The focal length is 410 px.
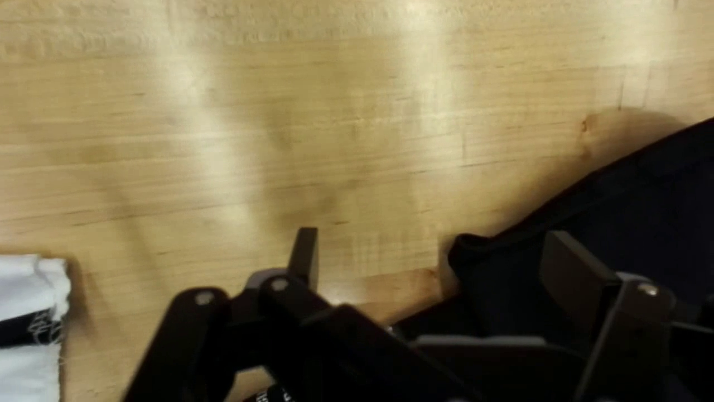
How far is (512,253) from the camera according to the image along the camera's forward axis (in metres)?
0.224

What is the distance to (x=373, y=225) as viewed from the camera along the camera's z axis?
0.747 ft

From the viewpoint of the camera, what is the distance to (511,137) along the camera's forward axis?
0.229 meters

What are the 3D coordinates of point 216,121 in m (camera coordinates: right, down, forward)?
(-0.070, -0.039, 0.203)

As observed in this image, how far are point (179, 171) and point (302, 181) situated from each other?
0.201 ft

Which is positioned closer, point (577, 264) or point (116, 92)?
point (577, 264)

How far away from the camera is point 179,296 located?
107 mm

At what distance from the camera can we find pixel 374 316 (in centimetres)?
24.0

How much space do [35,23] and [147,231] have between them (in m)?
0.105

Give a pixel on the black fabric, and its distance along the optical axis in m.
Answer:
[647, 218], 0.214 m

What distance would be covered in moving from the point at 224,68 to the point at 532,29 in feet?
0.526

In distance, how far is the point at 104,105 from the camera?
0.194 metres

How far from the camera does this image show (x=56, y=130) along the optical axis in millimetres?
193

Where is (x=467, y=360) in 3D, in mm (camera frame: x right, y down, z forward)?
(24, 34, 88)

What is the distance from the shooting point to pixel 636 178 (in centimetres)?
21.4

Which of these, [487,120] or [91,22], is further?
[487,120]

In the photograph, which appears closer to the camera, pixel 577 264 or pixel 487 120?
pixel 577 264

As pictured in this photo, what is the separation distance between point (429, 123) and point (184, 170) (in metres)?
0.129
